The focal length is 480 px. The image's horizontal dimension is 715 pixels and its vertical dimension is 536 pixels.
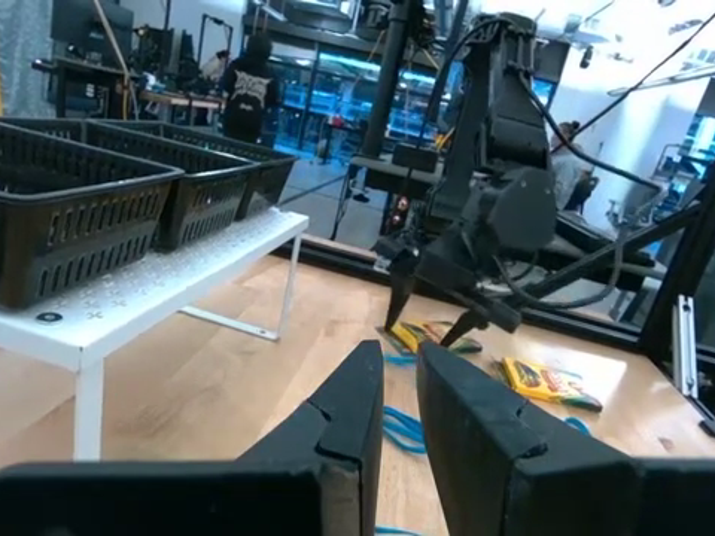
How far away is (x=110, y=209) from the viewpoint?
218 millimetres

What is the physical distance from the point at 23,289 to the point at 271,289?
45.9 cm

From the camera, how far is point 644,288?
1.09m

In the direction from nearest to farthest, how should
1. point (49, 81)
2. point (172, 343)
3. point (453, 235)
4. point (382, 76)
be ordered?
point (172, 343) → point (453, 235) → point (382, 76) → point (49, 81)

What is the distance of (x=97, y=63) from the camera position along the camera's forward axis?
3605mm

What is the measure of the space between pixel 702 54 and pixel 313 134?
291.2 cm

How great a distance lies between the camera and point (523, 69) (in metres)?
0.56

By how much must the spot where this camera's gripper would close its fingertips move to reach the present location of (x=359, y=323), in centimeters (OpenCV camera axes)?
(-0.7, 5.0, 49.4)

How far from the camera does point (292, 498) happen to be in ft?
0.12

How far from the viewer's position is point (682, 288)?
69.4cm

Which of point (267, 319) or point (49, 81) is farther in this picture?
point (49, 81)

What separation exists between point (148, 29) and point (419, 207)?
3.82 m

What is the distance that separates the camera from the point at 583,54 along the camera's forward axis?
3785 mm

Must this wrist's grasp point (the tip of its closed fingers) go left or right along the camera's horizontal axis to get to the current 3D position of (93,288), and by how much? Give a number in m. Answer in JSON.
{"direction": "left", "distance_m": 0.134}

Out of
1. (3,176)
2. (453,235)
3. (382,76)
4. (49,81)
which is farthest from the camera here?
(49,81)

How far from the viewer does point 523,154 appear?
509mm

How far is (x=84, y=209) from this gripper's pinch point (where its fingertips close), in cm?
16.0

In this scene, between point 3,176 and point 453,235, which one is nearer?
point 3,176

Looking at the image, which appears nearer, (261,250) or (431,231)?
(261,250)

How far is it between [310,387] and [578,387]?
0.33 metres

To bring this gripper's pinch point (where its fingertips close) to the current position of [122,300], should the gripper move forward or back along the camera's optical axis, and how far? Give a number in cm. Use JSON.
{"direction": "forward", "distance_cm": 11.5}

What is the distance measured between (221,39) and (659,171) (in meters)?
3.56

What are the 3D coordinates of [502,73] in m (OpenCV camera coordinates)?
(0.165, -0.221, 0.549)

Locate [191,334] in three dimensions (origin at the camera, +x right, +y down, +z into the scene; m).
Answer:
(-0.168, 0.067, 0.487)

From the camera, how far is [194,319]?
0.52m

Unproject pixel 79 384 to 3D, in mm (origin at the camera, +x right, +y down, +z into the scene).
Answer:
(-115, 49, 198)

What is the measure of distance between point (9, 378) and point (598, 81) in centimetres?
434.2
